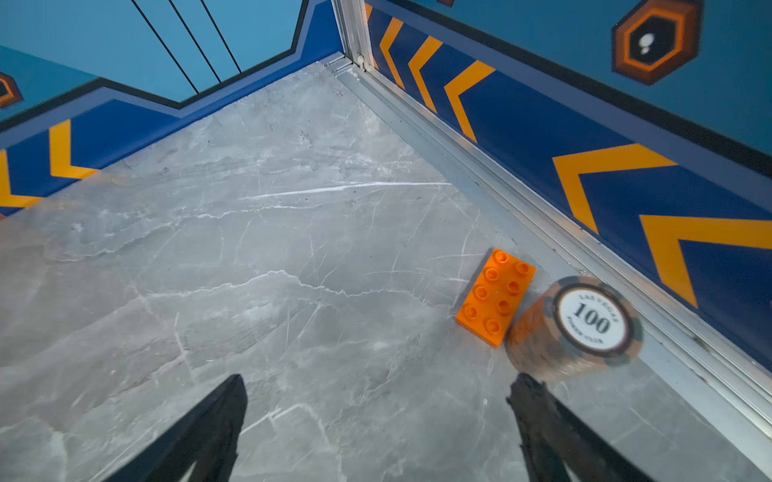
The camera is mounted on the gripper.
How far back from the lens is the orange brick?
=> around 19.8 cm
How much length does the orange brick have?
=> around 6.5 cm
